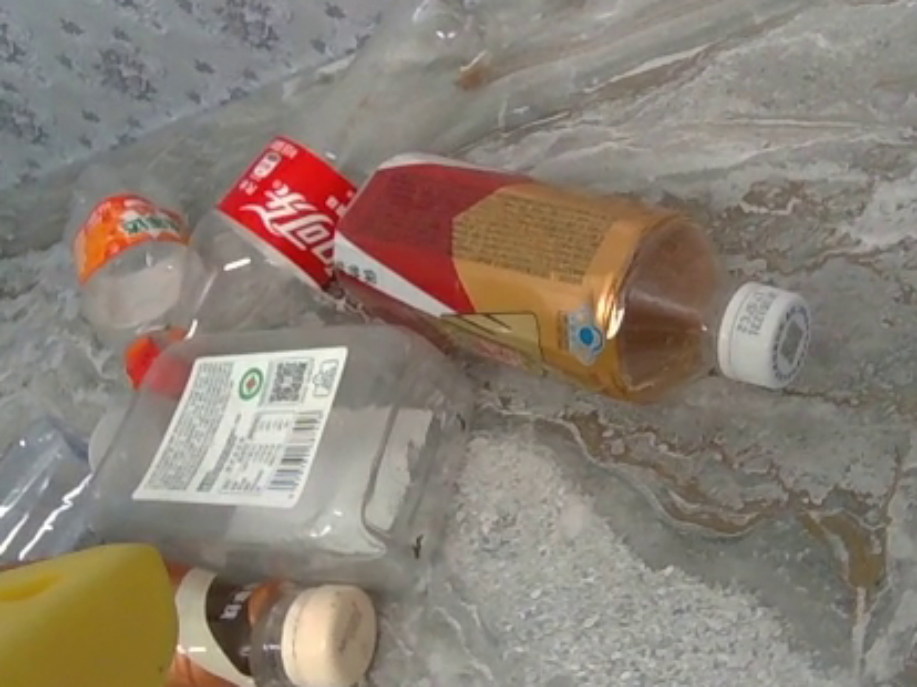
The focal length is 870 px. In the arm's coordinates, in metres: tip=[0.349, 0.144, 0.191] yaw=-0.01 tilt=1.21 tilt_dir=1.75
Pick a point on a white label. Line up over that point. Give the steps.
White label: pixel (253, 411)
Where the gripper would land: below the picture
Gap right in the picture: about -0.195 m
Gap up in the picture: about 0.134 m
Picture right, in the arm's axes = (cos(yaw), sin(yaw)) = (cos(-0.01), sin(-0.01)) = (1.000, -0.010)
Picture up, in the arm's axes = (-sin(yaw), cos(yaw)) = (0.010, 1.000)
Move = gap right * picture right + gap up * picture up = -0.195 * (1.000, -0.010) + 0.134 * (0.010, 1.000) = (-0.194, 0.136) m
Goal = tip + move = (0.349, 0.144) + (-0.194, 0.136) = (0.155, 0.280) m
Distance to move = sqrt((-0.194)^2 + 0.136^2) = 0.237 m
Lined up before moving (within 0.02 m)? 0.237 >= 0.02, so no
